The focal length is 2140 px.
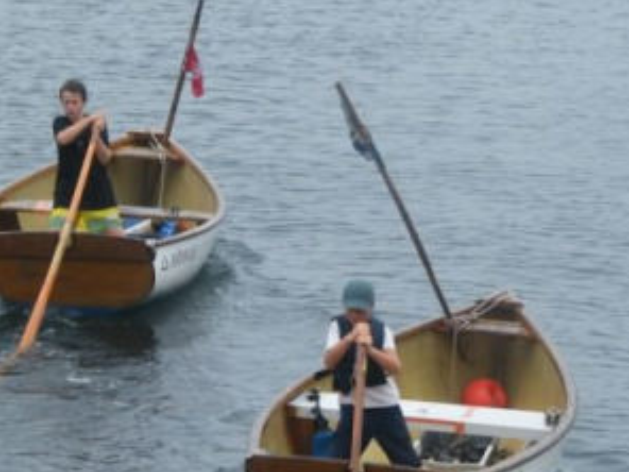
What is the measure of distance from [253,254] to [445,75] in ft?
53.7

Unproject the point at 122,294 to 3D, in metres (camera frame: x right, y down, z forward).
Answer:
(-2.51, 0.76, 28.14)

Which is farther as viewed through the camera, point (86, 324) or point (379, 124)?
point (379, 124)

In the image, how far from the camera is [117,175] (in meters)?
32.6

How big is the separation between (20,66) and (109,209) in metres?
21.8

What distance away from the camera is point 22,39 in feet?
171

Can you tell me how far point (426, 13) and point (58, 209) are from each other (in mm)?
29645

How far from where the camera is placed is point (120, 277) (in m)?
27.9

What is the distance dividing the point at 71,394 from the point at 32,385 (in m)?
0.56

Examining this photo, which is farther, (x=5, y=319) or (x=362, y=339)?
(x=5, y=319)

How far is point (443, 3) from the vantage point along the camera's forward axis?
57935 millimetres

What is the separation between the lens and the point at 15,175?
3862 cm

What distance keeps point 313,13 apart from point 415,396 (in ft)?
107

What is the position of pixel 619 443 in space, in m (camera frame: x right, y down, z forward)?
(3.61, 2.45, 25.23)

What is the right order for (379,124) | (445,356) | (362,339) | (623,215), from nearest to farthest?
1. (362,339)
2. (445,356)
3. (623,215)
4. (379,124)

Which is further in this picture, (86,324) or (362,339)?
(86,324)

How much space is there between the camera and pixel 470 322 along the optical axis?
2428 cm

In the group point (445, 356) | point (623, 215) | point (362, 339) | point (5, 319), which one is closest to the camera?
point (362, 339)

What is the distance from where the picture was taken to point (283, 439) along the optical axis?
21.2 m

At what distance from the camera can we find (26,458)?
23.4m

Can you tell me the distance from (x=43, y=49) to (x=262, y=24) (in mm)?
6180

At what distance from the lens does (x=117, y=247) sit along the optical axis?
1083 inches

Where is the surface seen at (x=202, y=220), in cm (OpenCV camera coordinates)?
(-158, -23, 3052)
